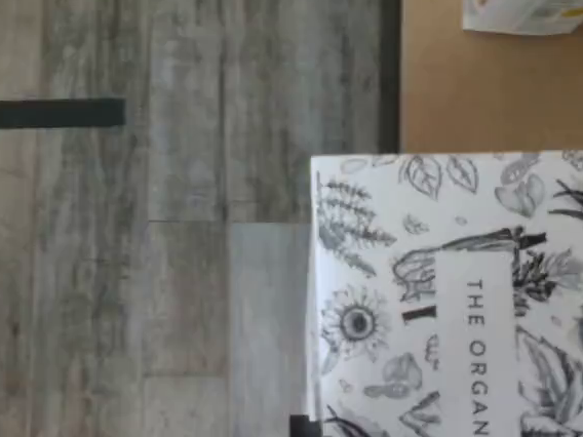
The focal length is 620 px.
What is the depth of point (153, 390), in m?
0.391
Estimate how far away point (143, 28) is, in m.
0.412
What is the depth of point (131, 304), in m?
0.395
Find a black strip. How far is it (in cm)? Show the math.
Position in the image: (93, 113)
Opposite edges: (39, 100), (39, 127)
Apparent span = 127 - 100 = 27 px
True span: about 1.8 cm
Distance = focal length * true span / apparent span = 620 * 1.8 / 27 = 41.3 cm
